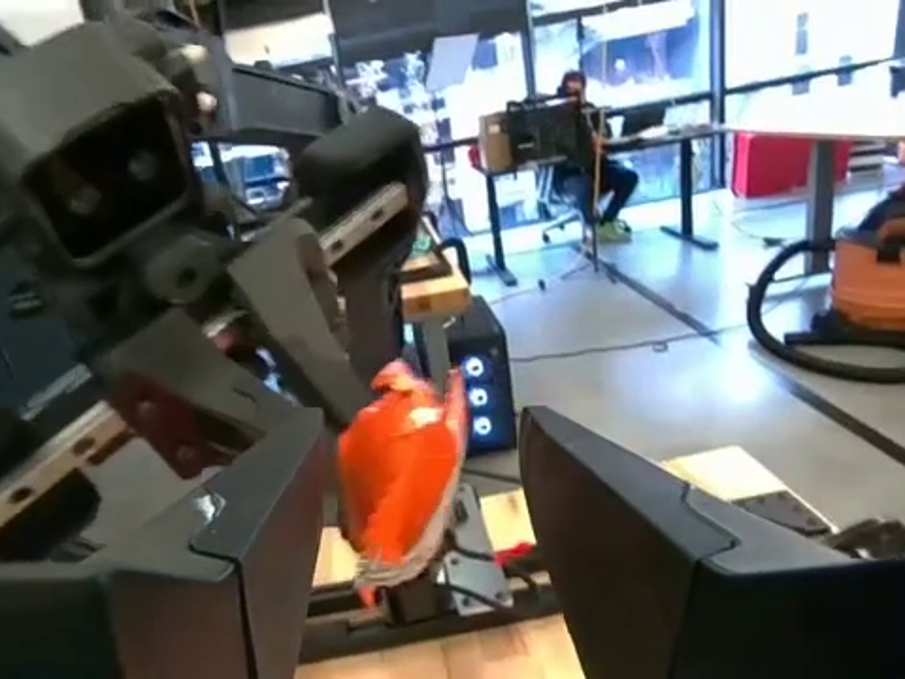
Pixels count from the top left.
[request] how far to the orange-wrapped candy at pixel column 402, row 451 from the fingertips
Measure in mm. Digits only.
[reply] 7
